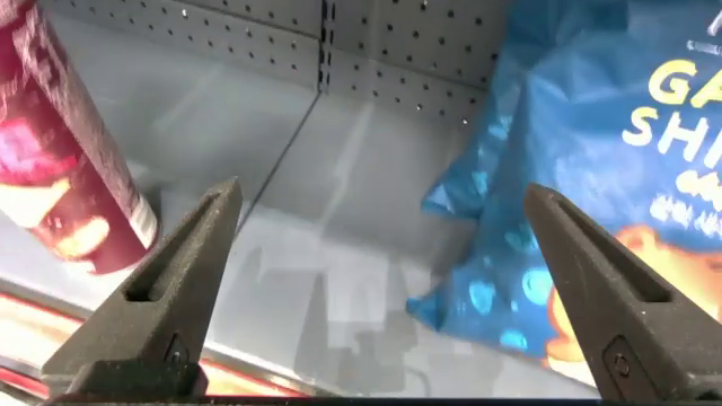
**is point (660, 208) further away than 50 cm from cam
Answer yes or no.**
no

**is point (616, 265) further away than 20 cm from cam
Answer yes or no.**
no

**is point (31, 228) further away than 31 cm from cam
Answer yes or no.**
no

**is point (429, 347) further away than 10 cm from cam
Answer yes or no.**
yes

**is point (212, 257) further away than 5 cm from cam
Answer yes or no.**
yes

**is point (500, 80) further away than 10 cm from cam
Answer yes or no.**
yes

